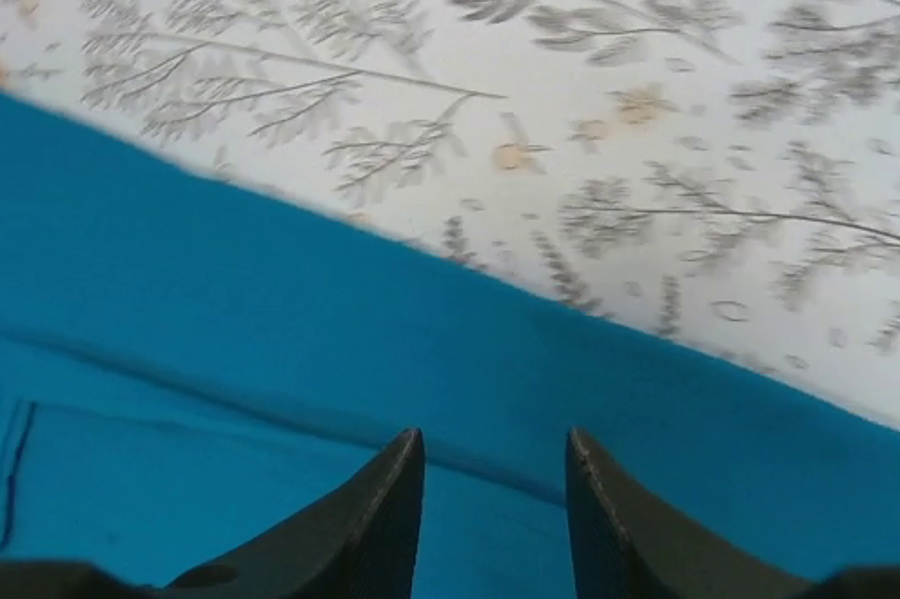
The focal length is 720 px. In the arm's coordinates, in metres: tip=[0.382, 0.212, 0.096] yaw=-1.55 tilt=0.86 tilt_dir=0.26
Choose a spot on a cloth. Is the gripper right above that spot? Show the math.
Cloth: at (215, 345)
Spot straight below the gripper: (564, 402)
Offset right in the image ≈ -0.126 m
Offset up in the image ≈ 0.017 m
Image right, in the arm's axes = (cos(yaw), sin(yaw)) = (cos(-1.55), sin(-1.55)) = (0.021, -1.000)
Image up, in the arm's axes = (-sin(yaw), cos(yaw)) = (1.000, 0.021)
Move = offset right × image right + offset up × image up = -0.126 × (0.021, -1.000) + 0.017 × (1.000, 0.021) = (0.014, 0.126) m
New position = tip + move = (0.382, 0.212) + (0.014, 0.126) = (0.396, 0.338) m
Length of the move = √(0.014² + 0.126²) = 0.127 m
Lined up (within 0.02 m)? 0.127 ≥ 0.02, so no
